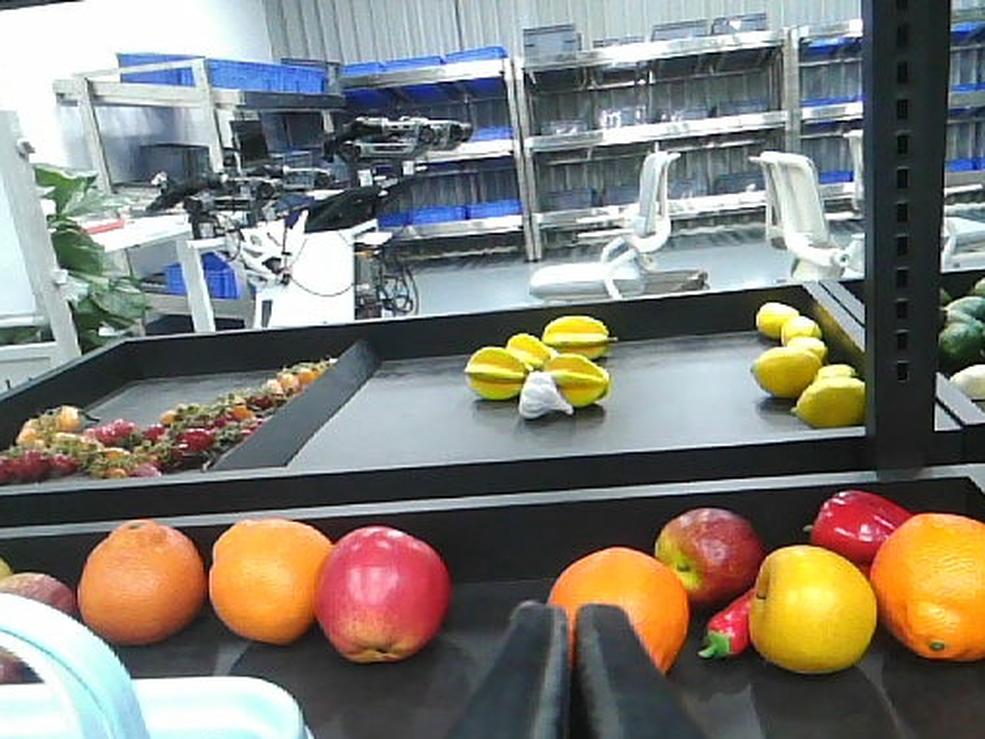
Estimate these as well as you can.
Determine the vector, in cm, from the camera's origin to the red apple, with components along x right, y up, z backward.
Answer: (-12.9, -10.6, -66.6)
